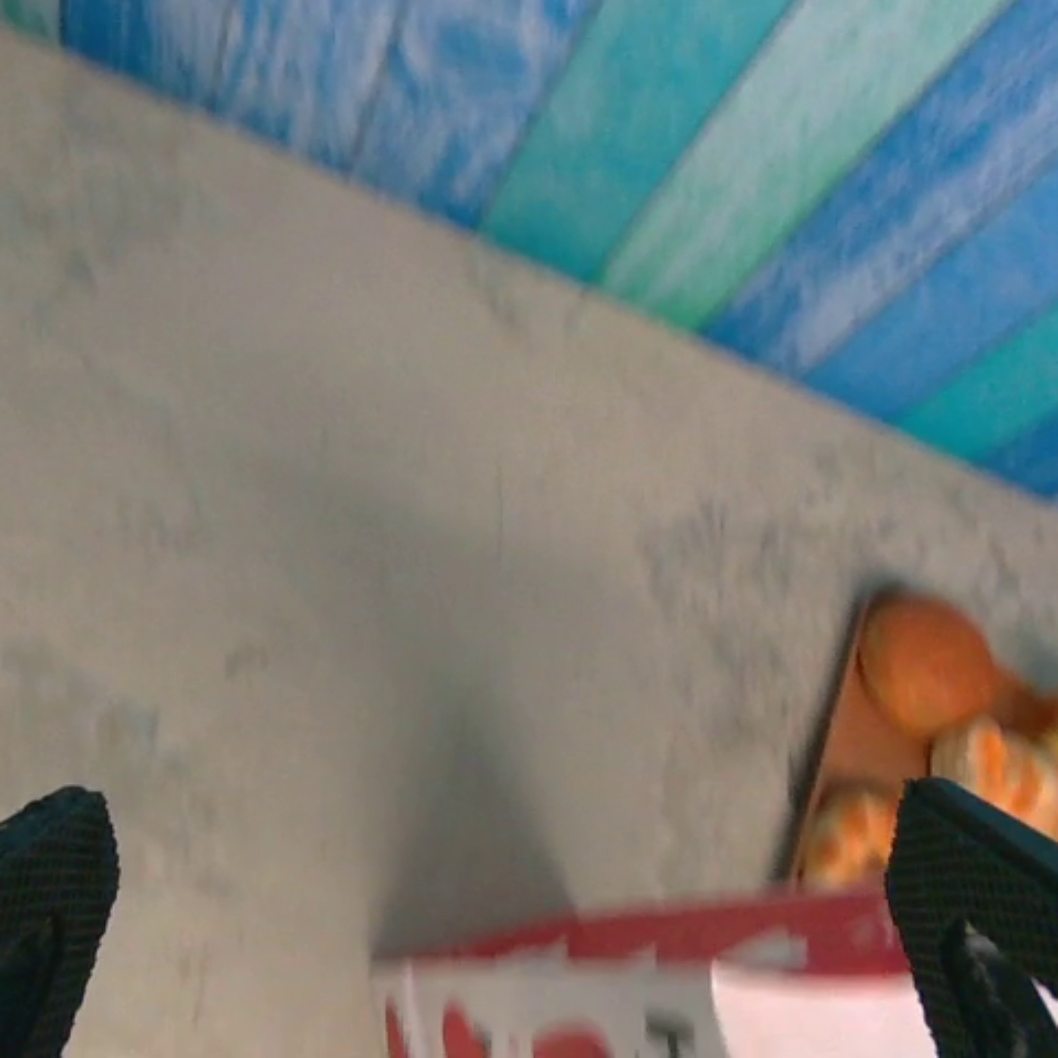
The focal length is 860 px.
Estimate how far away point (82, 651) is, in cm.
38.5
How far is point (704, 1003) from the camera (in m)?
0.165
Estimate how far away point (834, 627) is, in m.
0.581
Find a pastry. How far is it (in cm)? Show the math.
Position in the image: (929, 671)
Opposite edges: (894, 598), (954, 723)
Span in pixels = sqrt((954 - 894)**2 + (723 - 598)**2) = 139 px
True span ~ 8.6 cm
Depth = focal length * true span / span in pixels = 860 * 8.6 / 139 = 53.2 cm
